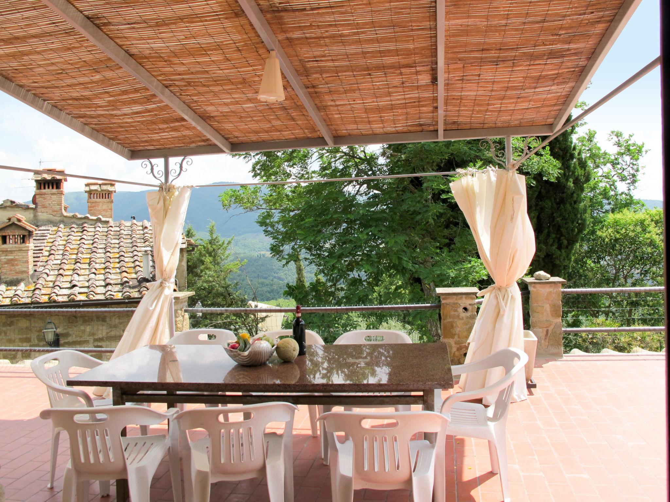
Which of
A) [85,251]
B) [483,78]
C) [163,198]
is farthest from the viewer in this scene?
[85,251]

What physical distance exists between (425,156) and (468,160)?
1.00m

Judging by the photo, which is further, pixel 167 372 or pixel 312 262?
pixel 312 262

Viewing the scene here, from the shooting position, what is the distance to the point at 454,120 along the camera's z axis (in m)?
4.81

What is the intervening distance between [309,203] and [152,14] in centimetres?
817

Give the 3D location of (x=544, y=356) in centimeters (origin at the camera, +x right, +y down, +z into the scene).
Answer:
(224, 112, 600)

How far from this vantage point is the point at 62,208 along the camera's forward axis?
12703mm

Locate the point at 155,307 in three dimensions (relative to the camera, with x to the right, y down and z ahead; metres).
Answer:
(-1.64, 0.52, 5.13)

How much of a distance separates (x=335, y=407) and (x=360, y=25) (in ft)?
10.3

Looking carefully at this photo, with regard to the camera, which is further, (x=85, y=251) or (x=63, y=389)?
(x=85, y=251)

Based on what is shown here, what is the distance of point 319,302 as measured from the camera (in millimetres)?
12180

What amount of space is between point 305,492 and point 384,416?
1423mm

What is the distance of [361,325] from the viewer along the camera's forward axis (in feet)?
27.8

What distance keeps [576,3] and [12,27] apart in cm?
340

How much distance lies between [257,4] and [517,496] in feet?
10.3

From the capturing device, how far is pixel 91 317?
32.1ft

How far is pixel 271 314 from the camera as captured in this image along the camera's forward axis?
26.6 ft

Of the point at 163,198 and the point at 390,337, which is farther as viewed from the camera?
the point at 163,198

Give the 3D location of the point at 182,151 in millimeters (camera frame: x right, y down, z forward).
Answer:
(-1494, -980, 5504)

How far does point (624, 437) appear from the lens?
3842 millimetres

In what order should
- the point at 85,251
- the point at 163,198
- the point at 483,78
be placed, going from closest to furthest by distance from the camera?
the point at 483,78, the point at 163,198, the point at 85,251

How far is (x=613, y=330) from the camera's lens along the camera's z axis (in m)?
6.15

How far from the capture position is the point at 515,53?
372cm
